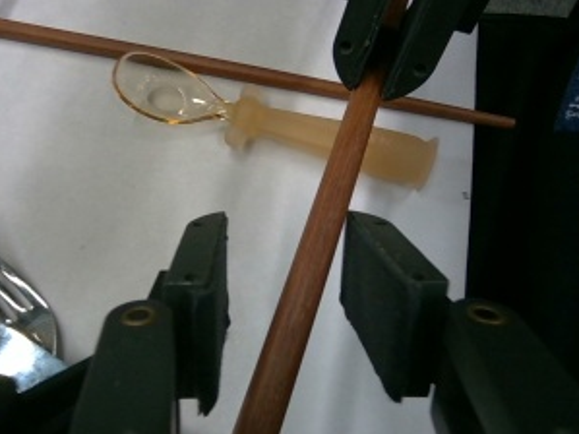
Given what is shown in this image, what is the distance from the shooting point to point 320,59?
0.618 feet

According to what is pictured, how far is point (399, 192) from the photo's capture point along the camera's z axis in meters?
0.169

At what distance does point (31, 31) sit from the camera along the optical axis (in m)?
0.181

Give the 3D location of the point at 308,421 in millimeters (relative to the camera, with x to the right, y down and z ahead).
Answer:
(6, 68, 140)

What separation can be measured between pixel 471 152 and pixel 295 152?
0.232 feet

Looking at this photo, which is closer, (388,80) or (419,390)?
(419,390)

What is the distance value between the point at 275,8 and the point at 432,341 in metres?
0.178

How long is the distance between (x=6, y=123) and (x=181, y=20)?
3.57 inches

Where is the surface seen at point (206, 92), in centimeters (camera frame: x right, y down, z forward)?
(-3.6, -5.4, 18.0)

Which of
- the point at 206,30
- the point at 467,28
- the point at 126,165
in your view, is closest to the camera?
the point at 467,28

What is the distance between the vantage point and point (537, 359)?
2.11 inches

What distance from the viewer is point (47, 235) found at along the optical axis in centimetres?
15.6

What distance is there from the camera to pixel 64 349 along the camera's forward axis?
0.143 meters

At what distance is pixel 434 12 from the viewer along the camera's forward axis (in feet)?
0.291

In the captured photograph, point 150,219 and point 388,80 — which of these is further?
point 150,219

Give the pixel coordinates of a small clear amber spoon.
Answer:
(268, 117)

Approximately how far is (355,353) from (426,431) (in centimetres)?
3.3

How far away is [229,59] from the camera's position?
0.612 feet
